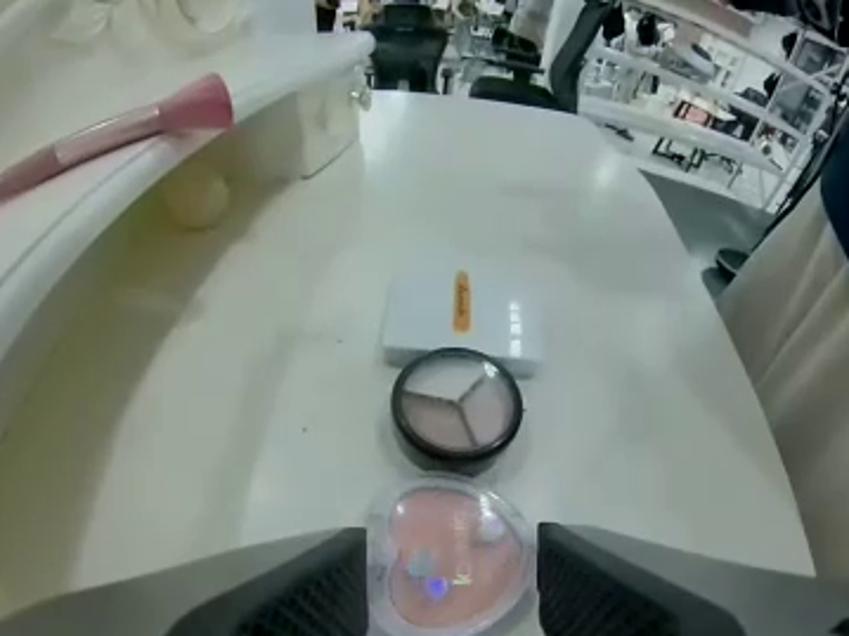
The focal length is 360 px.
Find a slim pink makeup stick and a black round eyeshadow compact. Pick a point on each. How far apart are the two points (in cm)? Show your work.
Slim pink makeup stick: pixel (204, 105), depth ≈ 9.7 cm
Black round eyeshadow compact: pixel (457, 407), depth ≈ 12.9 cm
Offset in the image plane ≈ 14.1 cm
Depth offset = 12.9 − 9.7 = 3.2 cm
Straight-line distance = √(offset in the image plane² + depth offset²) = √(14.1² + 3.2²) = 14.5 cm
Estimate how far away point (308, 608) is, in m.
0.066
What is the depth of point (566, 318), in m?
0.186
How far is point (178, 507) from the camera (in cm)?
10.9
